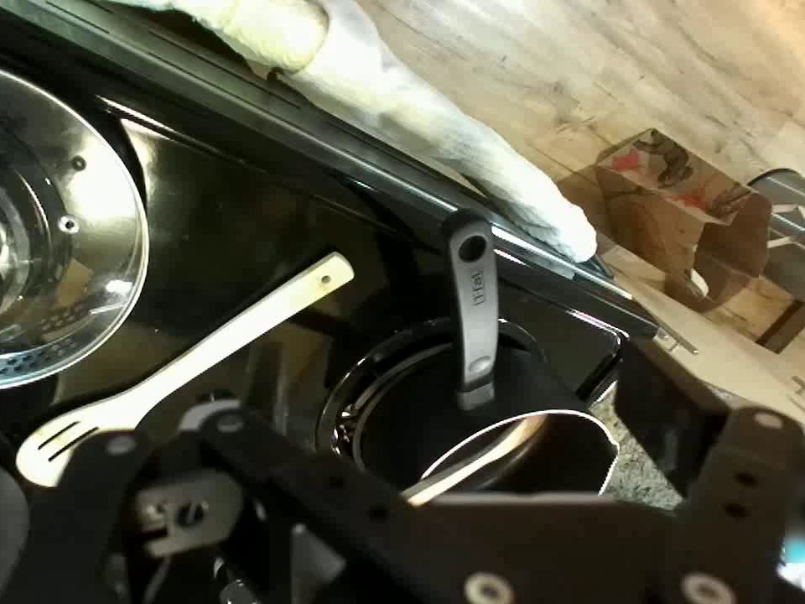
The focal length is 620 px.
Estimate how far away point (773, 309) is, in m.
2.179
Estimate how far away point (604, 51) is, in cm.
150.8
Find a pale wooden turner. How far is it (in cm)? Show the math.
Location: (201, 356)
Opposite edges: (21, 474), (338, 254)
Size in the image = √((338 − 21)² + (474 − 254)²) = 386 px
True size ≈ 29.6 cm
Distance = focal length × true size / size in the image = 620 × 29.6 / 386 = 47.5 cm
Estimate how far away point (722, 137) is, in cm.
176.1
